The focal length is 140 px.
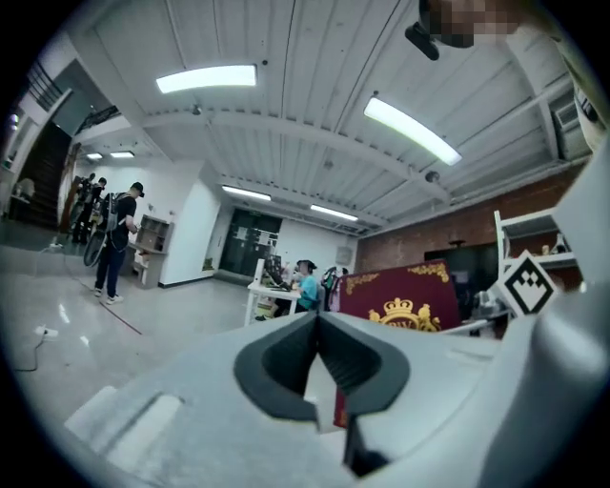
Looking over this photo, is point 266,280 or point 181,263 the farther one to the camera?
point 181,263

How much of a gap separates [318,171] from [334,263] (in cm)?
306.0

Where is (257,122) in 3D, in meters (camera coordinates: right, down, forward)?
(-0.686, -1.506, 1.453)

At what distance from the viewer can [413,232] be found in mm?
2905

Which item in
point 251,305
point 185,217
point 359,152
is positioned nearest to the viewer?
point 251,305

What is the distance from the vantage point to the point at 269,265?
5.561 ft

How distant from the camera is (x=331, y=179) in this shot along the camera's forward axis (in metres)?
2.721

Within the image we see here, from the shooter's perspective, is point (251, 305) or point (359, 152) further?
point (359, 152)

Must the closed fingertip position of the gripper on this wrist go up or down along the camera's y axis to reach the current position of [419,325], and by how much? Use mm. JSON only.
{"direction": "down", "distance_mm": 43}

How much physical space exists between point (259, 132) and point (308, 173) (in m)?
1.171

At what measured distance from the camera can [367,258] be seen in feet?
14.771

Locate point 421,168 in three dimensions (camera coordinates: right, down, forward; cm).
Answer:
(170.3, -113.4, 177.2)

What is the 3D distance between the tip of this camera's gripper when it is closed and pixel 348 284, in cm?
10.4

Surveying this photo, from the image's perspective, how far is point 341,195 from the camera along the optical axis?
3.257 m

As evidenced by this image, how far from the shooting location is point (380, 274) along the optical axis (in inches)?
7.11

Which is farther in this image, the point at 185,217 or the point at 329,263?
the point at 329,263

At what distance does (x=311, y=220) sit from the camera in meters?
4.532

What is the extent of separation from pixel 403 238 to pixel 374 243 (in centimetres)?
122.3

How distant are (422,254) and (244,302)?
3850mm

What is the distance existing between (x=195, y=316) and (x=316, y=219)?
392.3cm

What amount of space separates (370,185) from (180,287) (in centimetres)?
441.3

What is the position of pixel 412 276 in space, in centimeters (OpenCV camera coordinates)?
(12.6, 4.5, 15.7)

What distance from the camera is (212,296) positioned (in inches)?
98.33

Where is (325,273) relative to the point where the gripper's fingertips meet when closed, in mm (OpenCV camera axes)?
(209, 458, 2147)

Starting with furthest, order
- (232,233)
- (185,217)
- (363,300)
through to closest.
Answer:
1. (232,233)
2. (185,217)
3. (363,300)

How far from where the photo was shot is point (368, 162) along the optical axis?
203.2 centimetres

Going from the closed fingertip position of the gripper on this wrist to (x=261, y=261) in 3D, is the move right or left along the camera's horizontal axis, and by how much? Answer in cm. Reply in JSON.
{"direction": "left", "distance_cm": 58.0}
